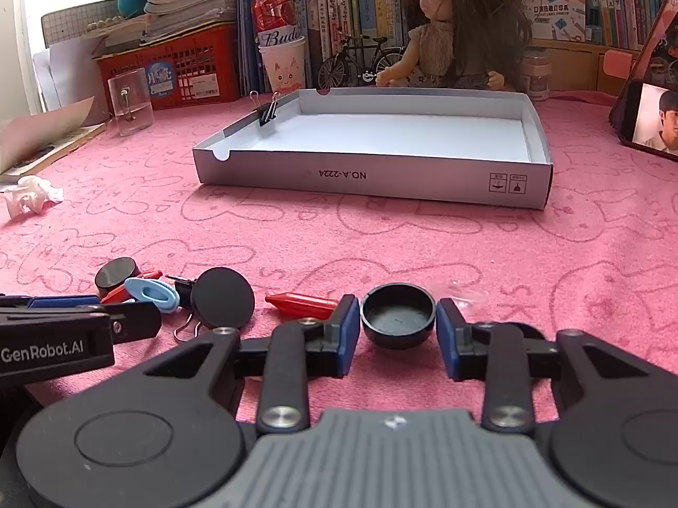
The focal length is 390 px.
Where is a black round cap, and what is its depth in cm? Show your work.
Pixel: (398, 314)
Endpoints: (398, 282), (398, 349)
Span in pixels = 349 − 282 = 67 px
Physical span ≈ 2.8 cm
Distance = focal length × physical span / span in pixels = 390 × 2.8 / 67 = 16.3 cm
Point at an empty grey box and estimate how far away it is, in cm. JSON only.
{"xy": [370, 181], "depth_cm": 28.7}
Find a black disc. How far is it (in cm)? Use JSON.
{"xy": [223, 297], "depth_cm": 17.8}
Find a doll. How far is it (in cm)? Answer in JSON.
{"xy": [465, 30], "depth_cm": 47.0}
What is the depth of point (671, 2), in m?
0.30
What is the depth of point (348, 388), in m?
0.15
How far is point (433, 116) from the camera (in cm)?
47.0
